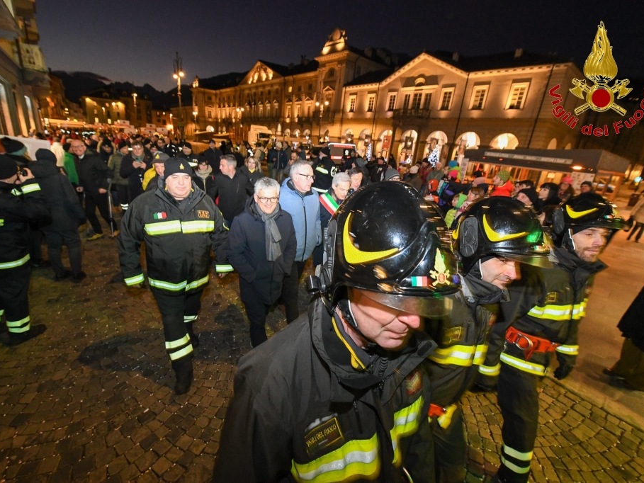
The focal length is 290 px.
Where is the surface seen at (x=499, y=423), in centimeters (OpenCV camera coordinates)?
(198, 203, 332)

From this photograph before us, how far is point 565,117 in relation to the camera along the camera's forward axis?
556cm

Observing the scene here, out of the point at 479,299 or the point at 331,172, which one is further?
the point at 331,172

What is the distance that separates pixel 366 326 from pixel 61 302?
5562mm

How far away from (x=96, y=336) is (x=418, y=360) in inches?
176

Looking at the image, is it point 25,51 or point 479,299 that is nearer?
point 479,299

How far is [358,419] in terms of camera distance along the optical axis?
1.31 m

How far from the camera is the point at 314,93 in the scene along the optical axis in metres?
49.6

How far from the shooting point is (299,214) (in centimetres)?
434

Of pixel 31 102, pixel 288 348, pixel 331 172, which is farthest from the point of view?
pixel 31 102

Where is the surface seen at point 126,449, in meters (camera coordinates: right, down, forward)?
(-1.78, 1.89, 2.66)

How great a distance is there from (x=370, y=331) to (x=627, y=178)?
207 ft

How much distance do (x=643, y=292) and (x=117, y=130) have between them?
57.1 m

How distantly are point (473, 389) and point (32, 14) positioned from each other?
93.0ft

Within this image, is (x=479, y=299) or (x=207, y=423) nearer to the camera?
(x=479, y=299)

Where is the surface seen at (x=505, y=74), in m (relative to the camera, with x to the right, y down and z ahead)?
(17.58, -16.12, 28.52)

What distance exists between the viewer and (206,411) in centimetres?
313

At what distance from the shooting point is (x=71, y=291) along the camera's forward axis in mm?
4995

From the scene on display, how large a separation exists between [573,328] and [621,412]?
2027 millimetres

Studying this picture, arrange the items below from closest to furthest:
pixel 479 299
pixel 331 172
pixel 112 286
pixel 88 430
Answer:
1. pixel 479 299
2. pixel 88 430
3. pixel 112 286
4. pixel 331 172

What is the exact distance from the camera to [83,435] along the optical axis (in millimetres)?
2728

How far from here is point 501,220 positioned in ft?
7.30

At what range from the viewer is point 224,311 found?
4.99m
